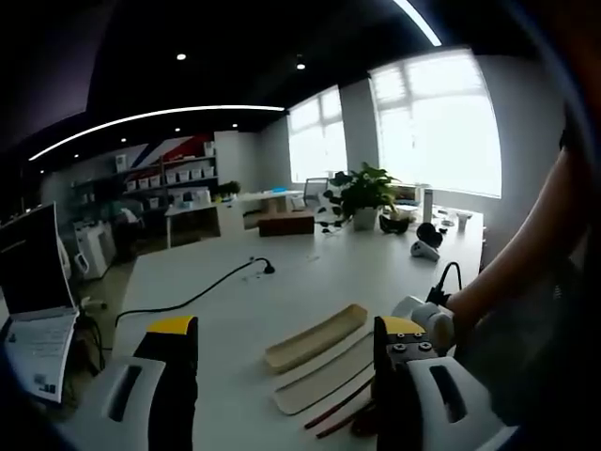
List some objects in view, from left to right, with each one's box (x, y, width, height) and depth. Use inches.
1. white storage bin: [204, 141, 11, 16], 208.3 in
2. green potted plant: [218, 180, 23, 20], 135.6 in
3. brown wooden box: [258, 211, 57, 26], 42.1 in
4. beige rectangular tray: [265, 304, 102, 69], 12.9 in
5. beige rectangular tray: [274, 334, 100, 81], 9.1 in
6. office chair: [303, 178, 26, 32], 135.9 in
7. green potted plant: [324, 163, 70, 68], 39.4 in
8. black bowl: [379, 215, 30, 19], 39.0 in
9. black power cable: [426, 261, 37, 45], 5.6 in

